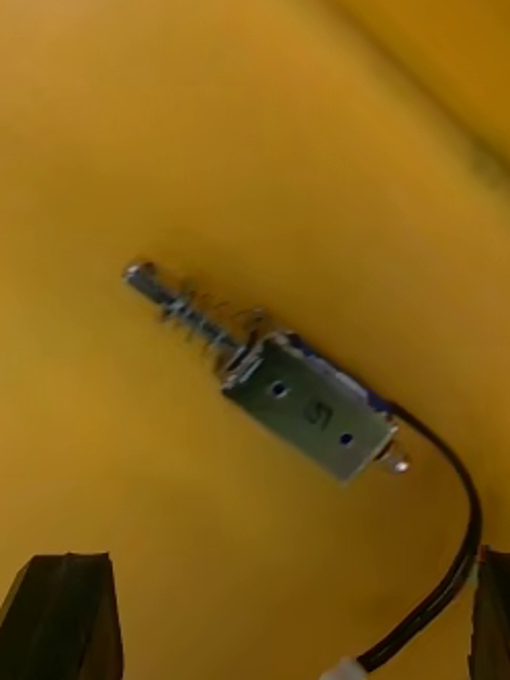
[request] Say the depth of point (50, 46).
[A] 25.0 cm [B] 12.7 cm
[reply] B
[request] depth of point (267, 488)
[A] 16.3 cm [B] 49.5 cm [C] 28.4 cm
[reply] A
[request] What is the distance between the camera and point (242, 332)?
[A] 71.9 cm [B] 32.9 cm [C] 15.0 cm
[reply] C
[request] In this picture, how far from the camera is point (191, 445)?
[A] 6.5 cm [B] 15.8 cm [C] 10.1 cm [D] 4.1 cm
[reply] B
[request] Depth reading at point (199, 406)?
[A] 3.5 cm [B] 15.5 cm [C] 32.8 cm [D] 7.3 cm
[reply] B
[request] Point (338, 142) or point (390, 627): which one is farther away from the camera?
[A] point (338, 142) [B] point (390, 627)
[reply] B
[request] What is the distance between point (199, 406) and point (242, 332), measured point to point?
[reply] 1.6 cm
